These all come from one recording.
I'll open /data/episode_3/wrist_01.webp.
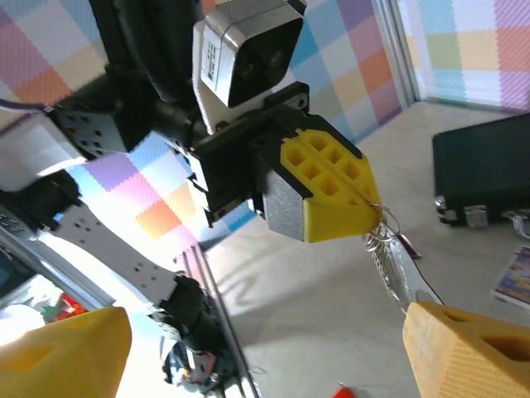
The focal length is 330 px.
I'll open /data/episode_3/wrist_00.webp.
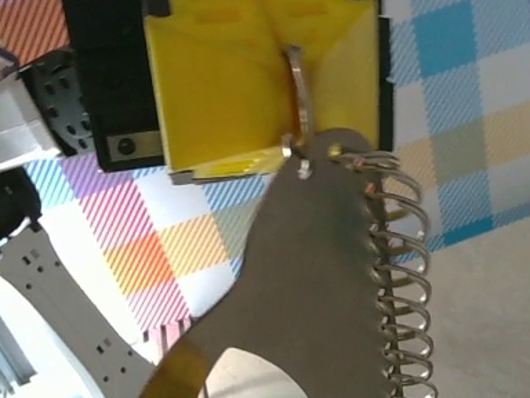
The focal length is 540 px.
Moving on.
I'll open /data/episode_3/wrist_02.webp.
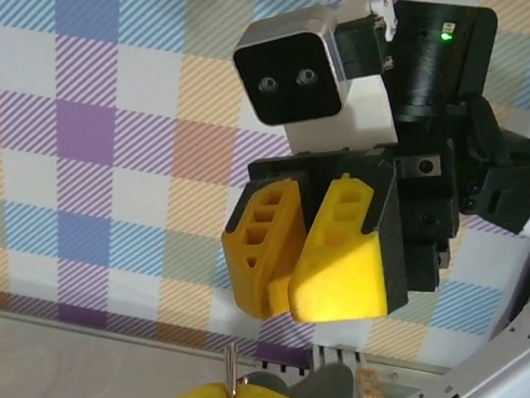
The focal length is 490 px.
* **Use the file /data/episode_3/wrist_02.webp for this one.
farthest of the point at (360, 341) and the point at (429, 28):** point at (360, 341)
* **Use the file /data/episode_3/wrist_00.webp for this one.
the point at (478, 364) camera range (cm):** 63.1
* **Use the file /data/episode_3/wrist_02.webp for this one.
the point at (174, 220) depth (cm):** 74.5
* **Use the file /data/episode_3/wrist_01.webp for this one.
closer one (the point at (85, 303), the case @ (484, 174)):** case @ (484, 174)
